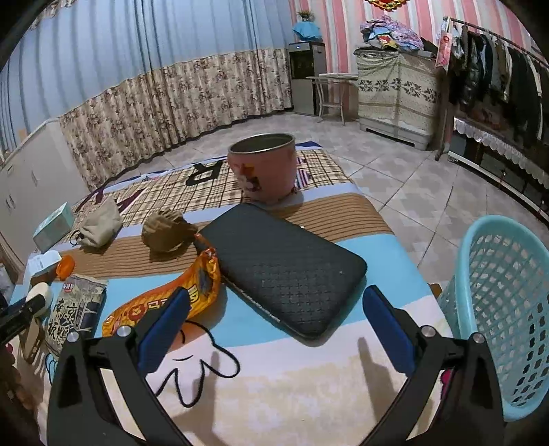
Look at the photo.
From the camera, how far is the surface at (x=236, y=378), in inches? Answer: about 4.4 in
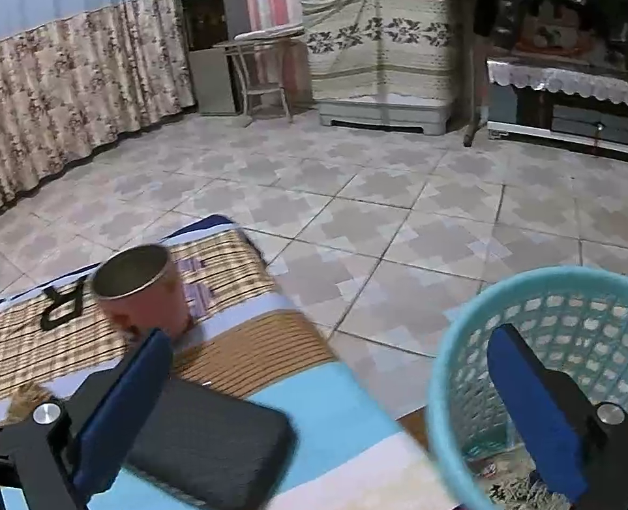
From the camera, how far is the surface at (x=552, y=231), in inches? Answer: about 45.8 in
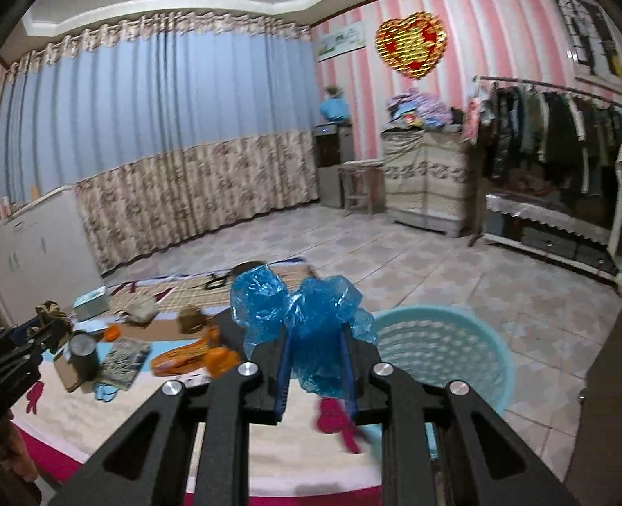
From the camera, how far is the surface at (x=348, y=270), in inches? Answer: about 61.9 in
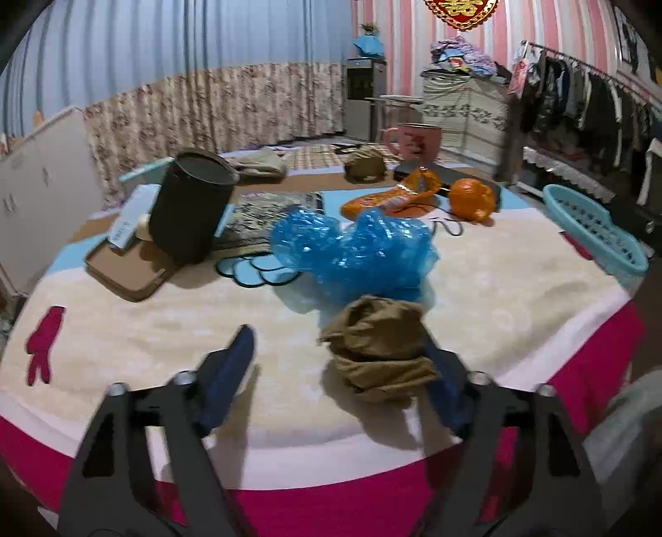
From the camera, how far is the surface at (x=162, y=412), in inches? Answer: about 2.1 in
